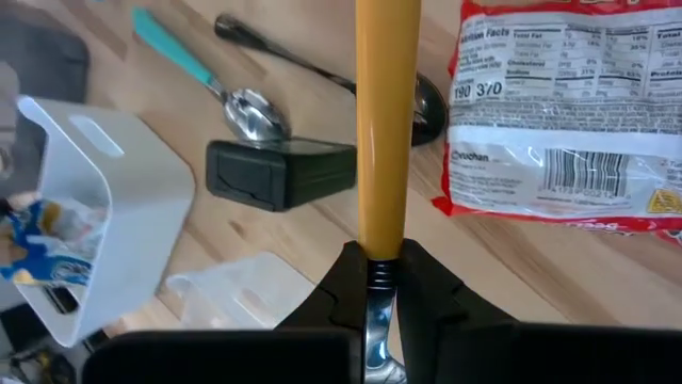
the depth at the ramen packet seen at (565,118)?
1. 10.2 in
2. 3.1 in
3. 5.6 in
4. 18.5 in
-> 3
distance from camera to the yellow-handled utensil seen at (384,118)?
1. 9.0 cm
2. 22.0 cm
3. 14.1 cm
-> 1
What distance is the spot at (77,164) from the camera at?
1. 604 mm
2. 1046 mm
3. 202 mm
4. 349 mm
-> 4
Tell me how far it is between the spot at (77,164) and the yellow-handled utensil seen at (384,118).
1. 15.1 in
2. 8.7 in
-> 1
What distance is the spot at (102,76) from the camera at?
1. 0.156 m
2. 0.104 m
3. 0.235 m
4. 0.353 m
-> 4
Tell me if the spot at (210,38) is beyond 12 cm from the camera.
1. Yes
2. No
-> 1
